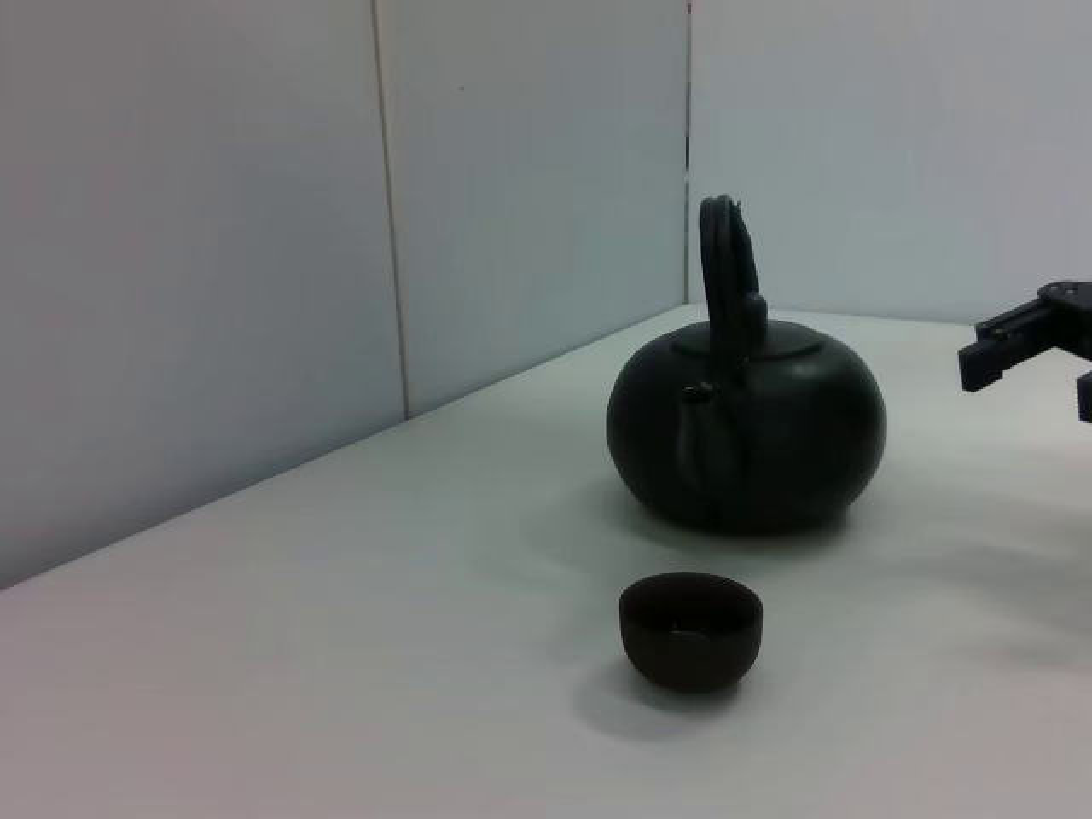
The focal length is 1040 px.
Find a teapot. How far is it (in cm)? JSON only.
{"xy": [748, 418], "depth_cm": 45.5}
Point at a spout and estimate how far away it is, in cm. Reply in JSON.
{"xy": [710, 444], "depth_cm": 43.4}
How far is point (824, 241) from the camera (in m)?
0.920
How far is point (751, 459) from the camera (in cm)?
45.5
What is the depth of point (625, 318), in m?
0.910
